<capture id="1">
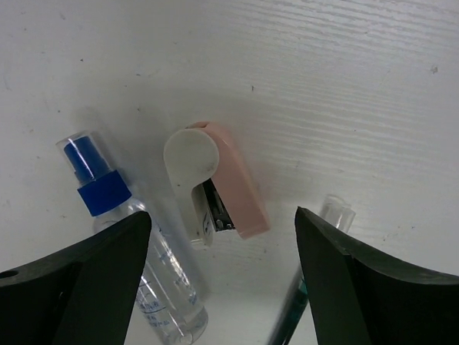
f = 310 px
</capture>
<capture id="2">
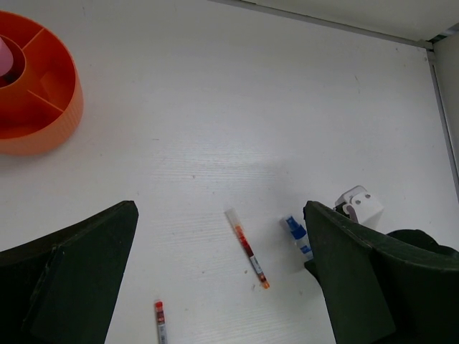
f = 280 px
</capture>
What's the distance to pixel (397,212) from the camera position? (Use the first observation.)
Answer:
That's 6.7 in.
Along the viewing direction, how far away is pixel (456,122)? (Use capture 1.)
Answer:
The depth is 6.0 in.
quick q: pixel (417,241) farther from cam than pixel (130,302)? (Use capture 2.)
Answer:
No.
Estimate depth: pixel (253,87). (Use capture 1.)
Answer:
Estimated at 6.0 in.
